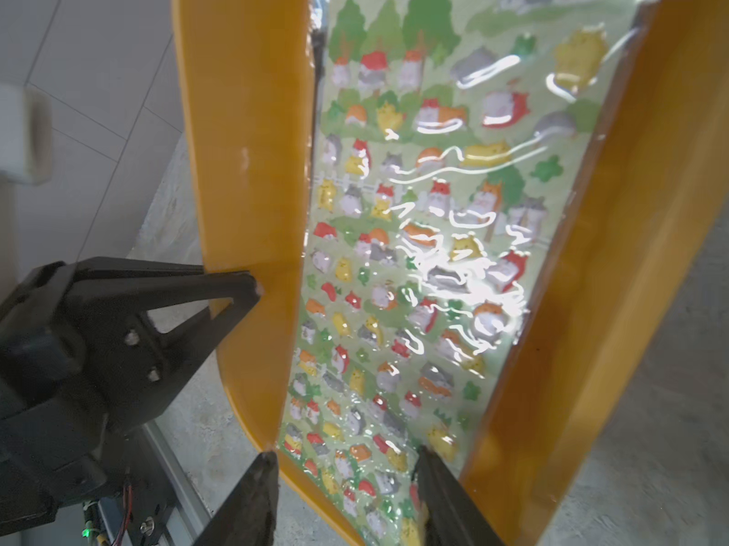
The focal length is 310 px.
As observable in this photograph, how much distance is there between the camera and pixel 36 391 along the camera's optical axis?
0.342 ft

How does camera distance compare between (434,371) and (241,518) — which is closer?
(241,518)

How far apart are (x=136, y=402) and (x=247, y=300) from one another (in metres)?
0.072

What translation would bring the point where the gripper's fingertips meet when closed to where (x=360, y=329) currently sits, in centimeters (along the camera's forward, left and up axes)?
(3.1, -0.3, 3.3)

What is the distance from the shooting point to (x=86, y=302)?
0.401 feet

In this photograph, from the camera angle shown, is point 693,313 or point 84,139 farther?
point 84,139

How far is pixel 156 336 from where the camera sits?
15.6 centimetres

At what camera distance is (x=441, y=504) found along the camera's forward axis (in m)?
0.070

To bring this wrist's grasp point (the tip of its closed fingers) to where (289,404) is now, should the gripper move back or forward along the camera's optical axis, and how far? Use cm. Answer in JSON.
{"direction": "forward", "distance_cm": 6.4}

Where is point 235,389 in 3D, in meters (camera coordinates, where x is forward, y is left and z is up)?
(0.192, 0.085, -0.071)

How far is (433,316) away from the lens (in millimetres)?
104

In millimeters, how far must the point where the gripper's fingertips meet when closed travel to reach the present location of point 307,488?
74

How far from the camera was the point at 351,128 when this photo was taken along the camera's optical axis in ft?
0.366

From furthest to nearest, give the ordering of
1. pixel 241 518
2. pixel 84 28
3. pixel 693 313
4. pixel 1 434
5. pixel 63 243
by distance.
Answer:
pixel 63 243
pixel 84 28
pixel 693 313
pixel 1 434
pixel 241 518

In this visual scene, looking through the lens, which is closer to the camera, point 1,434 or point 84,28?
point 1,434

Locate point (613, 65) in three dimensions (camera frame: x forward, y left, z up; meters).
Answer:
(0.071, -0.053, 0.041)

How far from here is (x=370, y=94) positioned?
105 mm

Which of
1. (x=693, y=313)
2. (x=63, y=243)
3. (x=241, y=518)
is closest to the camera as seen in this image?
(x=241, y=518)

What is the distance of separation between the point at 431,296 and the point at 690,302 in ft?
0.495

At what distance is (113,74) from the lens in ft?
1.516

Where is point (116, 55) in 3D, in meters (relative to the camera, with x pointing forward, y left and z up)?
(0.458, 0.380, 0.310)

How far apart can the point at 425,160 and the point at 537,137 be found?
3.0cm

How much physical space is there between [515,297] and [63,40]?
64.3 cm

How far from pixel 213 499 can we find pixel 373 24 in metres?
0.357

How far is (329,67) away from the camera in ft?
0.370

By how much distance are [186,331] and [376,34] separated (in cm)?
16.2

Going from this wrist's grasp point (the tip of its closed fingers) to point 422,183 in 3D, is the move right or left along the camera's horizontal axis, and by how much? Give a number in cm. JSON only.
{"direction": "right", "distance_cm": 2.3}
